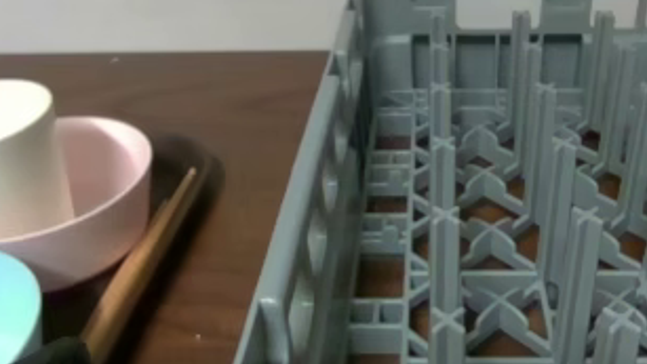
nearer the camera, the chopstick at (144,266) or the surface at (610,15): the chopstick at (144,266)
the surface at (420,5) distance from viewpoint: 47.1 cm
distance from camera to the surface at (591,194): 38.7 cm
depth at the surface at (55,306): 36.2 cm
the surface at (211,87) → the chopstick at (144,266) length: 24.4 cm
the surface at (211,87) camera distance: 57.3 cm
